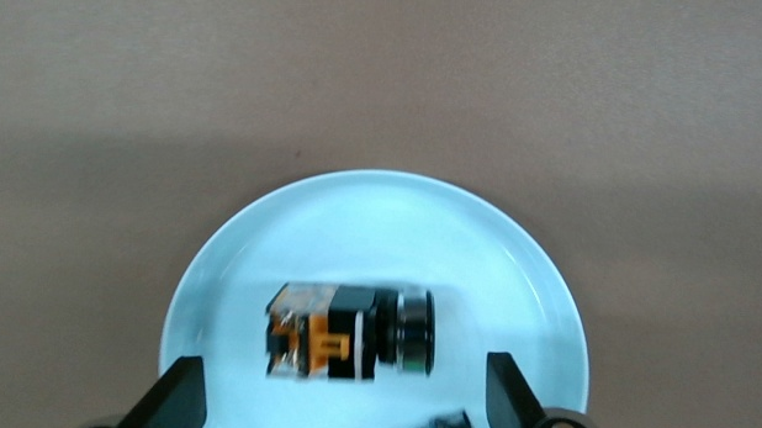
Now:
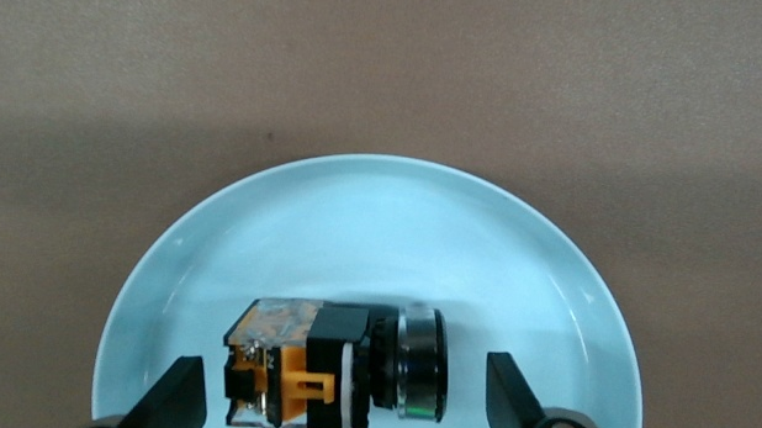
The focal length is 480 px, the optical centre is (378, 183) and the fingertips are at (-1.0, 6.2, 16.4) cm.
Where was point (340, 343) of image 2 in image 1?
[354, 312]
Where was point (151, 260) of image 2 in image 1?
[206, 252]
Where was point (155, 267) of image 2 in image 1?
[209, 257]
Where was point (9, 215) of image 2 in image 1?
[90, 215]
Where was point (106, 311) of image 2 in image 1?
[170, 291]
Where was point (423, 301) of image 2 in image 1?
[417, 284]
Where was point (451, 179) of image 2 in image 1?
[441, 190]
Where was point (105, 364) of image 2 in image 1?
[171, 331]
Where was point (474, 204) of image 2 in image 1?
[458, 209]
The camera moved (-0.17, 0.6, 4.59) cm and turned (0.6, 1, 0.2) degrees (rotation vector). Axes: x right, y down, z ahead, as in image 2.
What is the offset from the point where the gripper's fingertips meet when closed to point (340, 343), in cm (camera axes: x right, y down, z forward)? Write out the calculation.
Same point in image 1: (354, 312)
Lens distortion: small
Corrected for the turn = (354, 312) rotated by (-0.6, -1, -0.2) degrees = (346, 318)
Disparity in y = 318 − 343 = -25 px
Pixels from centre = 318 − 183 = 135 px
Depth = (focal length × move down − pixels from centre × move ahead) / disparity = (480 × 0.6 − 135 × 4.59) / (-25) = (288 − 619.65) / (-25) = -331.65 / (-25) = 13.3 cm
Right of the camera = (x − centre x) × depth / focal length = (340 − 378) × 13.3 / 480 = -1.1 cm
Down from the camera = (y − centre y) × depth / focal length = (343 − 183) × 13.3 / 480 = 4.4 cm
Offset = (right, down, depth) − fingertips = (-1.1, 4.4, 13.3) − (-1.0, 6.2, 16.4) = (-0.1, -1.8, -3.1) cm
Would closing now pinch that exact spot? no
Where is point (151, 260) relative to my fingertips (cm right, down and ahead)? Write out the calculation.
Same point in image 1: (206, 252)
Lens distortion: small
Corrected for the turn = (206, 252) rotated by (-0.6, -1, -0.2) degrees = (196, 258)
Disparity in x = 196 − 151 = 45 px
Pixels from centre = 196 − 378 = -182 px
Depth = (focal length × move right − pixels from centre × move ahead) / disparity = (480 × (-0.17) − (-182) × 4.59) / 45 = (-81.6 − (-835.38)) / 45 = 753.78 / 45 = 16.8 cm
Right of the camera = (x − centre x) × depth / focal length = (151 − 378) × 16.8 / 480 = -7.9 cm
Down from the camera = (y − centre y) × depth / focal length = (260 − 183) × 16.8 / 480 = 2.7 cm
Offset = (right, down, depth) − fingertips = (-7.9, 2.7, 16.8) − (-1.0, 6.2, 16.4) = (-6.9, -3.5, 0.4) cm
Would closing now pinch that exact spot? no
